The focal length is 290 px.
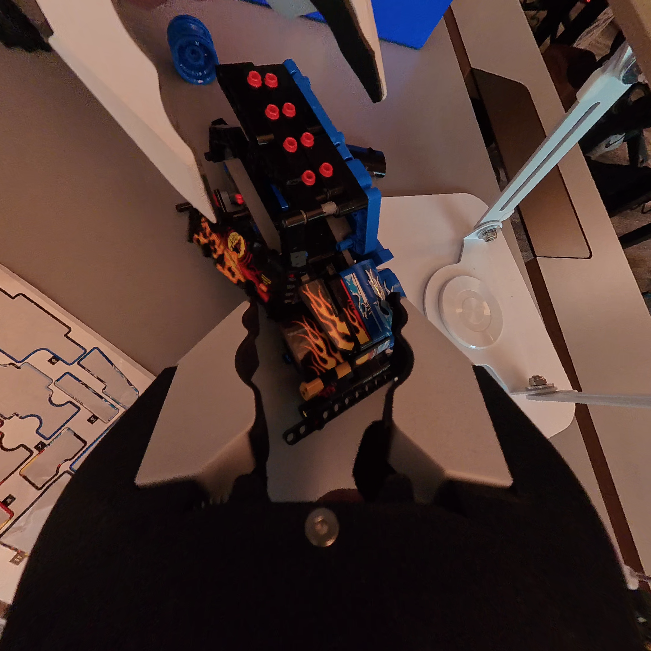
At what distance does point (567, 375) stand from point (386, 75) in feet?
1.125

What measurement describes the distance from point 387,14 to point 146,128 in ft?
1.083

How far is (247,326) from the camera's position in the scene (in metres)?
0.114

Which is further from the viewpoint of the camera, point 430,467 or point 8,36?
point 8,36

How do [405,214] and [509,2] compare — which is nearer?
[405,214]

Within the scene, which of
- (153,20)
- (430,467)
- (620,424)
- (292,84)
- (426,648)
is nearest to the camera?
(426,648)

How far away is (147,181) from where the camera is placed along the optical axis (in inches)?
7.42

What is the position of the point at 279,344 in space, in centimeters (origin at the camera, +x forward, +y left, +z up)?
(18.7, 3.0, -1.3)

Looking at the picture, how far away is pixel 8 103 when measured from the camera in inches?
6.86

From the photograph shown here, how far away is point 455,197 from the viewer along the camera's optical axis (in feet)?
0.905

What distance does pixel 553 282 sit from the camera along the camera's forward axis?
0.295 m

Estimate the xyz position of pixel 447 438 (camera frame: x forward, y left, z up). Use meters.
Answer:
(0.069, -0.029, -0.027)

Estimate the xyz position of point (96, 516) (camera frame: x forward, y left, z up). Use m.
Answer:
(0.054, 0.043, -0.036)

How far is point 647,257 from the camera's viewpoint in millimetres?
1805

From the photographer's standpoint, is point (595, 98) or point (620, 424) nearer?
point (595, 98)

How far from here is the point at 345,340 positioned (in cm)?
13.5

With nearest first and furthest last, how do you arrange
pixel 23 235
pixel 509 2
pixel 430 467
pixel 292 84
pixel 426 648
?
1. pixel 426 648
2. pixel 430 467
3. pixel 292 84
4. pixel 23 235
5. pixel 509 2

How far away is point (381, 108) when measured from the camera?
0.282m

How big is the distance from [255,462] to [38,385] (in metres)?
0.143

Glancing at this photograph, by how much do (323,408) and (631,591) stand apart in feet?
0.730

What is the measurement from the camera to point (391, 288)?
149 mm

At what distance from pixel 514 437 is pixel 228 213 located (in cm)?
14.8

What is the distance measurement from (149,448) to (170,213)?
0.555 feet
